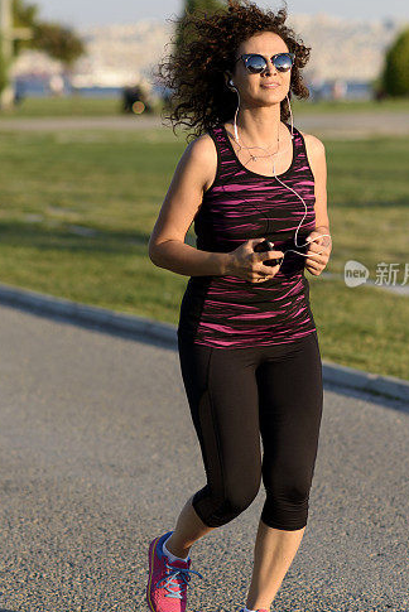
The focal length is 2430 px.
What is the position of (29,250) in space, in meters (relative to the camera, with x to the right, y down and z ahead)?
(-2.04, -0.65, 28.40)

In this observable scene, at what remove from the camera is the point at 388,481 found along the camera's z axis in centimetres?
1191

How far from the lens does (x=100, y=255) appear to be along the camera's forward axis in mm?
27222

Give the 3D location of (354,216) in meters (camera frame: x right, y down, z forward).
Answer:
(2.11, -1.27, 34.32)

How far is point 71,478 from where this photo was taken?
39.5 ft

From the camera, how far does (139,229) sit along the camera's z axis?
31.9 meters

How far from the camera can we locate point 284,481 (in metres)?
7.78

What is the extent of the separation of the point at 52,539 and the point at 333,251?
16529 mm

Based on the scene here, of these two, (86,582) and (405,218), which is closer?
(86,582)

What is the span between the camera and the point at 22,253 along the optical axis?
28.0 m

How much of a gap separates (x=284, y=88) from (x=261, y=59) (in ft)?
0.55

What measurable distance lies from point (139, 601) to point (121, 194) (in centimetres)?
3223

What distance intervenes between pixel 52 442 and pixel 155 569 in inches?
201

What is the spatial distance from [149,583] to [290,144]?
1.62 meters

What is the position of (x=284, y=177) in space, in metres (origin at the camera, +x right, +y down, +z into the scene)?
(0.25, -0.41, 7.69)

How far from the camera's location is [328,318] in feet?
65.3

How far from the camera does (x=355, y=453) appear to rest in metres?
12.9

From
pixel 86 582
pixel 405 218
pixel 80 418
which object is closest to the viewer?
pixel 86 582

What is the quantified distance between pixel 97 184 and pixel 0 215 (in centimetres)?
926

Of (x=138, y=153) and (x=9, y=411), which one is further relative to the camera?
(x=138, y=153)

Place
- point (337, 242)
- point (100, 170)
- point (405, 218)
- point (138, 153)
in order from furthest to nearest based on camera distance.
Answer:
point (138, 153), point (100, 170), point (405, 218), point (337, 242)

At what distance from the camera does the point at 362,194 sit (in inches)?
1603

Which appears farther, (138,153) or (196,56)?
(138,153)
